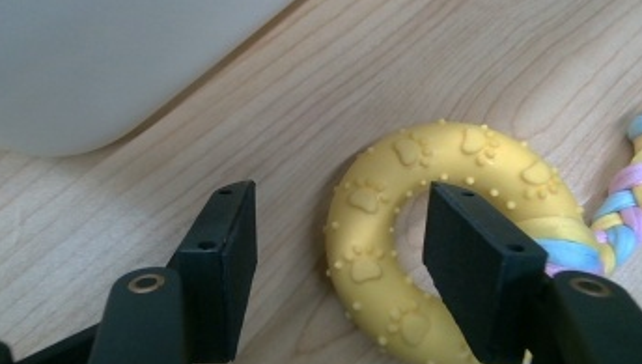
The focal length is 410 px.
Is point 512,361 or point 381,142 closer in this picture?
point 512,361

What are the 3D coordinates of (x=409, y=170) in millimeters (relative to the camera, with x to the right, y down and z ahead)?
(21, -3, 97)

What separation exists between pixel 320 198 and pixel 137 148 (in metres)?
0.063

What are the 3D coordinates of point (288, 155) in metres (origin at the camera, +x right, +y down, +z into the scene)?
(-0.011, -0.009, 0.132)

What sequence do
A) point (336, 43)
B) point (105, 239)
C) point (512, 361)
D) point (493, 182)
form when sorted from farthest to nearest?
point (336, 43)
point (105, 239)
point (493, 182)
point (512, 361)

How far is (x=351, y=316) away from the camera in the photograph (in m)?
0.107

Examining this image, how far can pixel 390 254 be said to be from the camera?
0.095 m

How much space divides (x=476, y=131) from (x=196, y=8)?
0.079m

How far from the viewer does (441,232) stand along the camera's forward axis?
0.089 metres

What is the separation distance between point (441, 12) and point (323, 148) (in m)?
0.068

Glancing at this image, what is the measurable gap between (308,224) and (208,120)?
1.93 inches

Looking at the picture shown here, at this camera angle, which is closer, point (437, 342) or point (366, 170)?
point (437, 342)

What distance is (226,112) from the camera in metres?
0.136

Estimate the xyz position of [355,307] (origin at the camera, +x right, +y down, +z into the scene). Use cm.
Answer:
(0.9, 3.3, 10.5)

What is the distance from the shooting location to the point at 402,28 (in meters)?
0.147

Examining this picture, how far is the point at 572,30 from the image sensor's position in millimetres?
150

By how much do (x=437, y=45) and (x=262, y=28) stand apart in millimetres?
63

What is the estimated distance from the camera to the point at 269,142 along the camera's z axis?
0.133 m

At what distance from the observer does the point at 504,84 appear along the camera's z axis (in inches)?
5.61

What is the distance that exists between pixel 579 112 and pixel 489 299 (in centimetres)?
10.0

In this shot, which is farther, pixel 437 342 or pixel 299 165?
pixel 299 165

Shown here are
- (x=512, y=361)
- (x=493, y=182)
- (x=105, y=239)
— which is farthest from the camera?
(x=105, y=239)

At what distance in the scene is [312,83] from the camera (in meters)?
0.140
